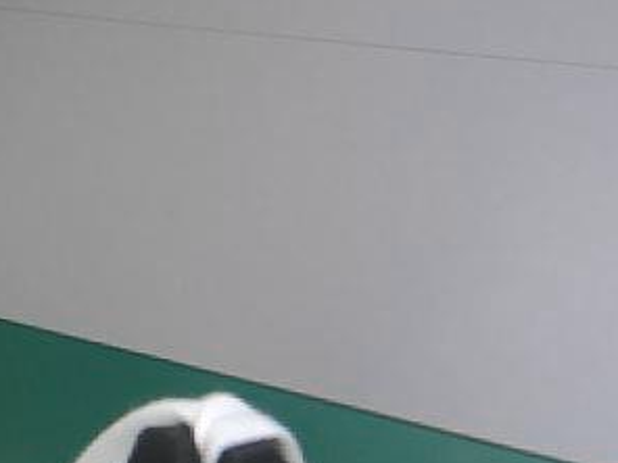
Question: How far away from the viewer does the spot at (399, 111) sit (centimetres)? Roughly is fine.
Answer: 189 centimetres

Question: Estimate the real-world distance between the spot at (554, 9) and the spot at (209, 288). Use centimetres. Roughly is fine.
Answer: 96 centimetres

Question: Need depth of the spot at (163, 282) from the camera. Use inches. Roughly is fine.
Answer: 63 inches

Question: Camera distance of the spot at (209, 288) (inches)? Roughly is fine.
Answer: 62 inches

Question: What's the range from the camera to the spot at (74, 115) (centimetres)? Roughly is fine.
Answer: 197 centimetres

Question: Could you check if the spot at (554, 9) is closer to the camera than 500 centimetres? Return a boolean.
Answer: true

